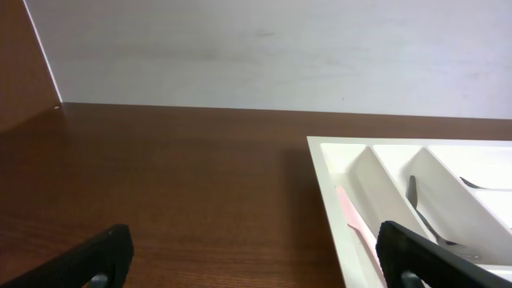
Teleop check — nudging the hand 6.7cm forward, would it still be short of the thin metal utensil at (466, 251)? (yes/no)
yes

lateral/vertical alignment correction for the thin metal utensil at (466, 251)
right 23cm / down 16cm

